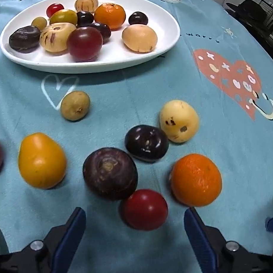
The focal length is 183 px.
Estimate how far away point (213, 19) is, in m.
0.320
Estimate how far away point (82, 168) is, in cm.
13.4
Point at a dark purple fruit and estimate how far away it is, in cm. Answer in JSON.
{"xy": [110, 173], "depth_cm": 13.0}
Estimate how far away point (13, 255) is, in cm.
6.6
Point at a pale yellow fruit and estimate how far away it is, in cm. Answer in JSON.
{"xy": [179, 120], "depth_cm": 14.7}
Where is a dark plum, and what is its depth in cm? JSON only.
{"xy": [146, 143], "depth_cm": 13.8}
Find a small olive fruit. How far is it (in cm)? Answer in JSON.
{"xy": [75, 105], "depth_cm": 14.3}
